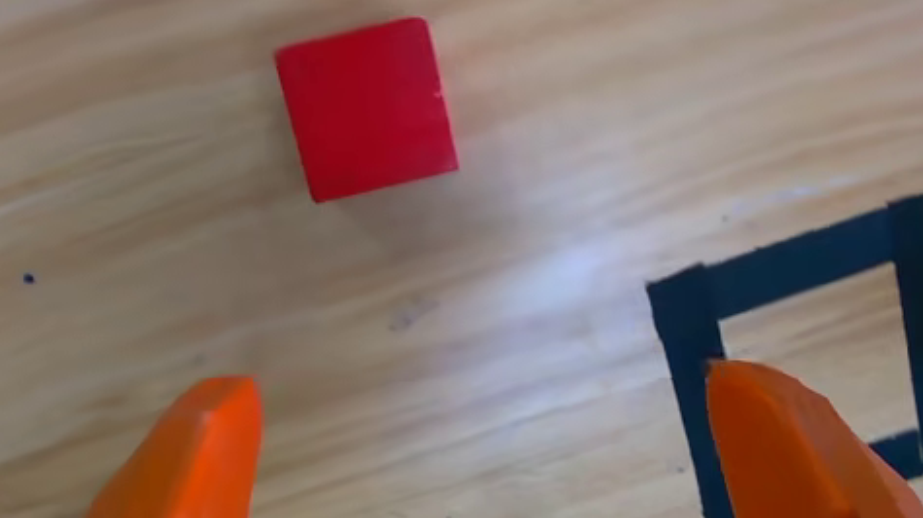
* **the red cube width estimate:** 3.9 cm
